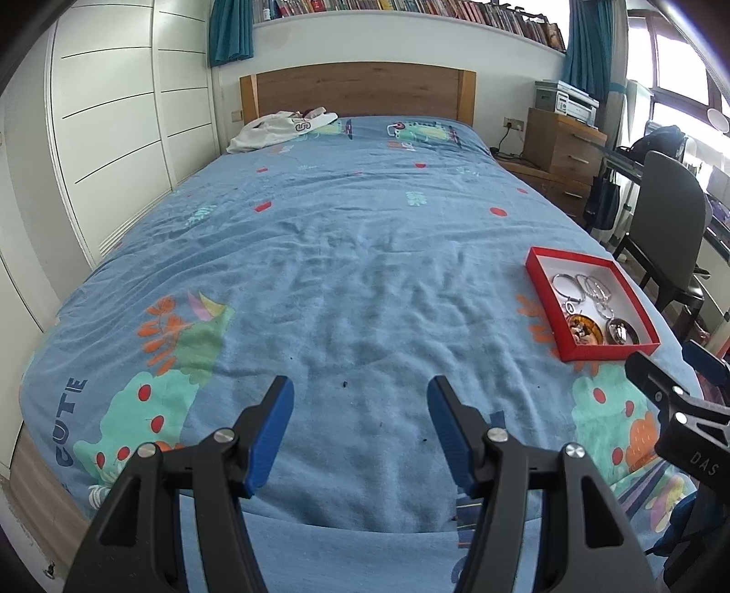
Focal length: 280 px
[INFO] lens-to-box at (597, 351) distance: 10.2 inches
[INFO] lens-to-point (158, 172) distance: 42.3 inches
[INFO] lens-to-point (262, 278) distance: 15.6 inches
[INFO] lens-to-point (133, 282) distance: 16.4 inches
[INFO] lens-to-point (477, 85) distance: 52.5 inches
[INFO] lens-to-point (156, 287) distance: 15.4 inches
[INFO] point (273, 207) camera distance: 22.5 inches
[INFO] point (140, 397) distance to camera: 9.9 inches
